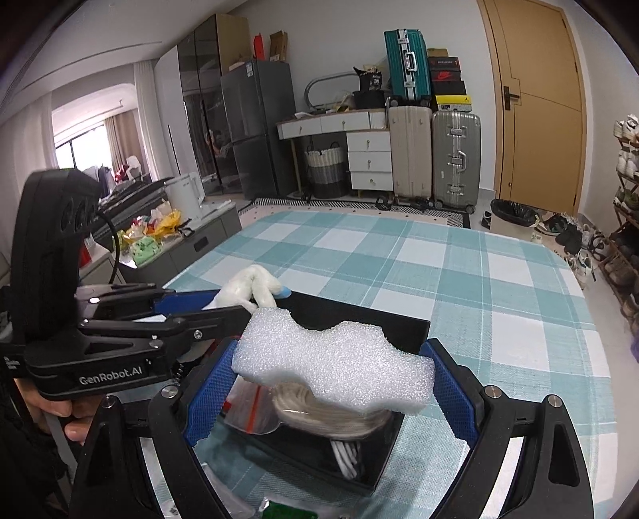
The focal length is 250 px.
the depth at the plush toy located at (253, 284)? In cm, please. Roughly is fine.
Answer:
16 cm or so.
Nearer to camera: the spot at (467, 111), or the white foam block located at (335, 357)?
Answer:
It's the white foam block located at (335, 357).
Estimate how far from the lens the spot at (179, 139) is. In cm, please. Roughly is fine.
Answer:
I'd estimate 238 cm.
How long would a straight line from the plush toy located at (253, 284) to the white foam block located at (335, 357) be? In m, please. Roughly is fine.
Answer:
Straight line: 0.09 m.
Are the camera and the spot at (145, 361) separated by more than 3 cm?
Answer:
Yes.
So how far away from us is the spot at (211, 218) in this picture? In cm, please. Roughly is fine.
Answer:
Roughly 97 cm.
